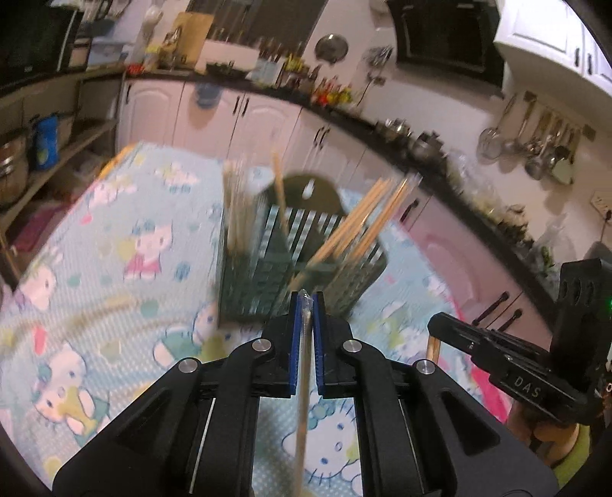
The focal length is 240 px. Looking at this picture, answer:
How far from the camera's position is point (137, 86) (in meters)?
0.927

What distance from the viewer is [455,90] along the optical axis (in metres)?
0.950

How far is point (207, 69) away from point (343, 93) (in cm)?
111.0

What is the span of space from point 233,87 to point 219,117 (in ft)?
0.731

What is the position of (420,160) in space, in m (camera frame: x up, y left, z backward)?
(0.281, -0.383, -0.689)

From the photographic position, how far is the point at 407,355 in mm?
294

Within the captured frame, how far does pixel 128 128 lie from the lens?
1076 millimetres

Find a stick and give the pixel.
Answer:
(302, 401)

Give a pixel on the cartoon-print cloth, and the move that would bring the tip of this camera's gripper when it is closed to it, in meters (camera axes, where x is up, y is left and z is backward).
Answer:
(115, 237), offset (0.044, 0.273, -0.127)

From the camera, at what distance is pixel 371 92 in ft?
5.278

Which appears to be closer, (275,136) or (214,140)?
(214,140)

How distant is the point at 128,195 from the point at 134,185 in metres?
0.039

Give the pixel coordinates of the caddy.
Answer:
(295, 260)

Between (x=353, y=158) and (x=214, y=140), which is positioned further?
(x=214, y=140)

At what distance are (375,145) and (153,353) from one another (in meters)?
0.922

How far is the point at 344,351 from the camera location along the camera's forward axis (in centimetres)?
7.6

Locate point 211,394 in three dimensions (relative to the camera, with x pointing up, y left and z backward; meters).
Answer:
(-0.050, 0.031, -0.062)

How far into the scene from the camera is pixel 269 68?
157.2 cm

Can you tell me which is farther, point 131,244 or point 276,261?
point 131,244

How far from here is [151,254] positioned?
0.268m
